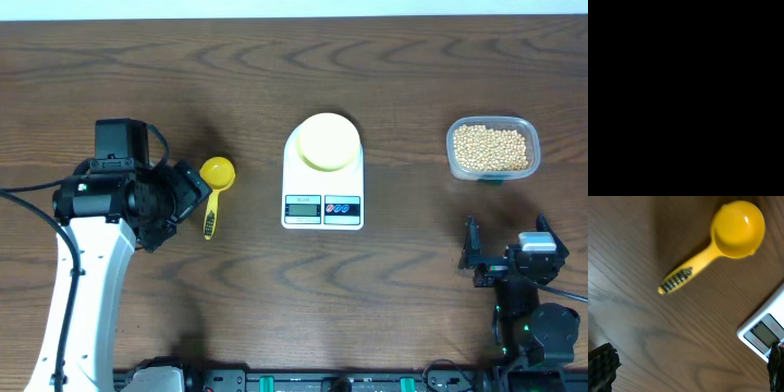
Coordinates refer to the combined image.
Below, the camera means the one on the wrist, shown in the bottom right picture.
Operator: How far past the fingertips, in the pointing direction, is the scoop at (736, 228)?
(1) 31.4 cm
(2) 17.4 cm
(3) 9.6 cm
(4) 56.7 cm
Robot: 2
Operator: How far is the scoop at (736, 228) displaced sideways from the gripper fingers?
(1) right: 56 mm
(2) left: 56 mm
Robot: 1
